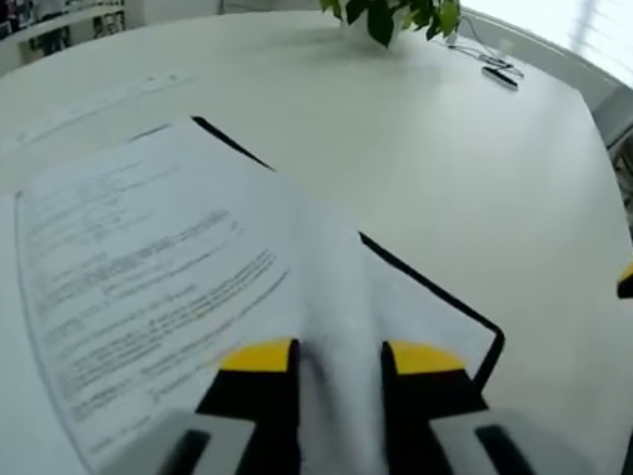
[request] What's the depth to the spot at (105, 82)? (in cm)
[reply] The spot at (105, 82) sits about 35 centimetres away.
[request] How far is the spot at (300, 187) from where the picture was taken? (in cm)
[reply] Close to 22 centimetres.
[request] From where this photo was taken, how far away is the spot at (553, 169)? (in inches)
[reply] I'd say 12 inches.
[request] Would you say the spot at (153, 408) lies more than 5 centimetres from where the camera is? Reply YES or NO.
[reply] YES
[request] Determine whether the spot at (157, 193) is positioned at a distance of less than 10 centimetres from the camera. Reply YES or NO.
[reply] NO
